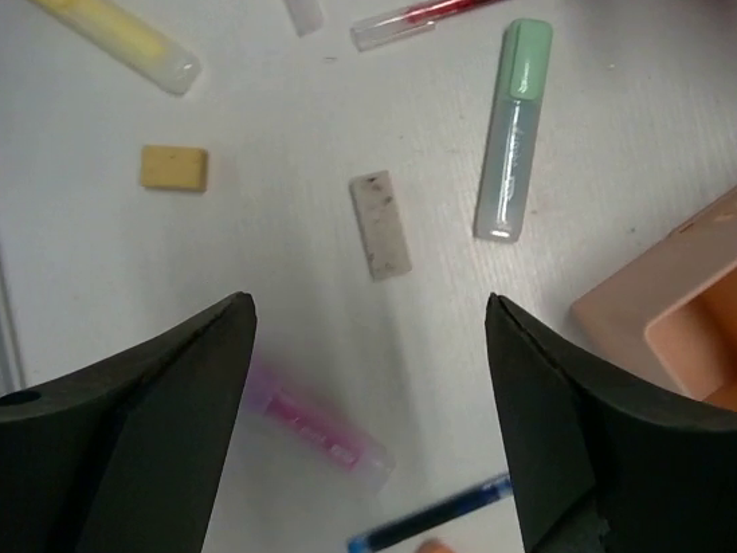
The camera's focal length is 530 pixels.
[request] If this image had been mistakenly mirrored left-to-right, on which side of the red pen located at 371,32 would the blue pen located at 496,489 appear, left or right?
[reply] Left.
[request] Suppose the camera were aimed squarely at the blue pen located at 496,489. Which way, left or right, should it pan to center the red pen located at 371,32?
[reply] Left.
